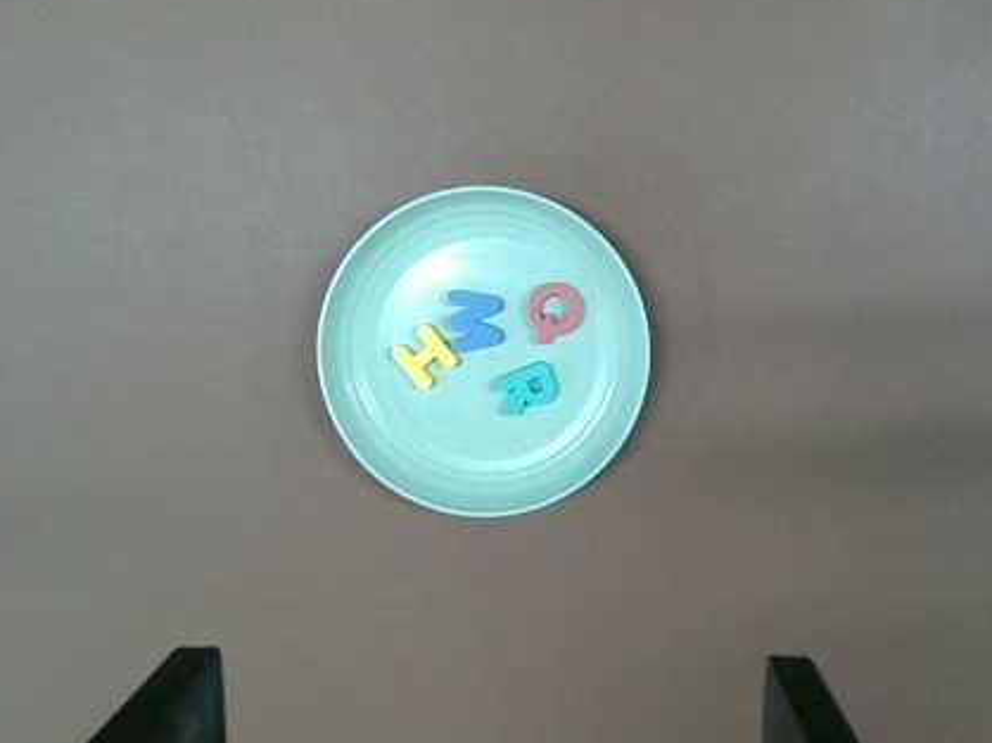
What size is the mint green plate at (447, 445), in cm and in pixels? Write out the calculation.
Actual size ~ 19.8 cm
Edge pixels: (319, 351), (649, 351)
Apparent size = 649 - 319 = 330 px
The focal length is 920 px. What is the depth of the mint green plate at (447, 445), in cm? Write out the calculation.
Distance = focal length * actual size / apparent size = 920 * 19.8 / 330 = 55.2 cm
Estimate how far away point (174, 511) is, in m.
0.588
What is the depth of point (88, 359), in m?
0.576
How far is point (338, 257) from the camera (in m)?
0.568
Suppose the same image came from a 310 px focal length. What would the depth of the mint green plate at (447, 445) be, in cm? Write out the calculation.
Distance = focal length * actual size / apparent size = 310 * 19.8 / 330 = 18.6 cm
